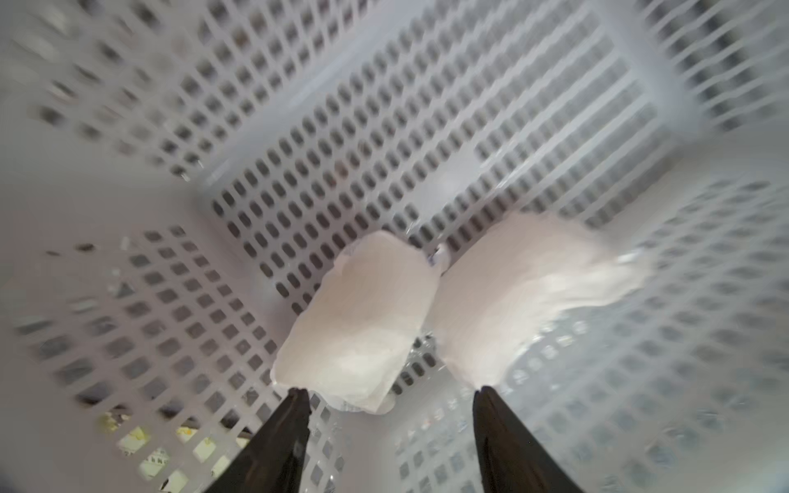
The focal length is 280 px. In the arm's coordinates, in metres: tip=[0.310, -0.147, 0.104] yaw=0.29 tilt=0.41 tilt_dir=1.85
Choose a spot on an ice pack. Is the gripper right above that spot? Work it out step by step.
Ice pack: pixel (358, 315)
Going straight down, the gripper lands at: (391, 344)
Offset right in the image ≈ -0.016 m
Offset up in the image ≈ 0.014 m
Image right, in the arm's axes = (cos(yaw), sin(yaw)) = (cos(0.29), sin(0.29)) = (0.958, 0.286)
Image up, in the arm's axes = (-sin(yaw), cos(yaw)) = (-0.286, 0.958)
Move = offset right × image right + offset up × image up = -0.016 × (0.958, 0.286) + 0.014 × (-0.286, 0.958) = (-0.019, 0.009) m
New position = tip + move = (0.310, -0.147) + (-0.019, 0.009) = (0.291, -0.138) m
Distance to move = √((-0.019)² + 0.009²) = 0.021 m
Lined up (within 0.02 m)? 0.021 ≥ 0.02, so no
